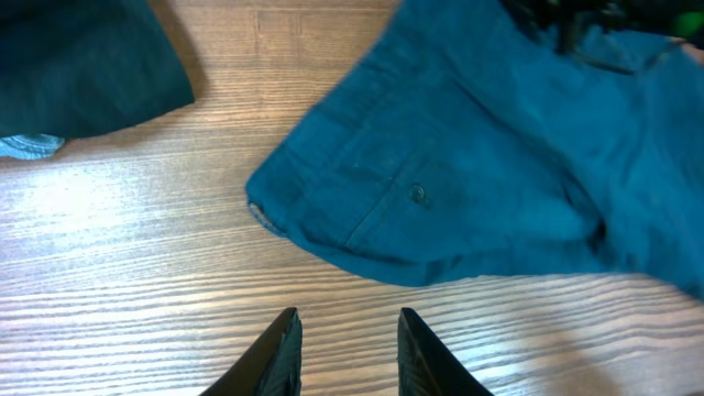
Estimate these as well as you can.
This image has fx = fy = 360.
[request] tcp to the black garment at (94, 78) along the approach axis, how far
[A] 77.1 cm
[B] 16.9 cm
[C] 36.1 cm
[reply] B
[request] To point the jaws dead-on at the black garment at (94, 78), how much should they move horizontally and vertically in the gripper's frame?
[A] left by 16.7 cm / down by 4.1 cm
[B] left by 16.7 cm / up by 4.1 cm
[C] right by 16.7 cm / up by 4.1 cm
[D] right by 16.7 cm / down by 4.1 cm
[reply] B
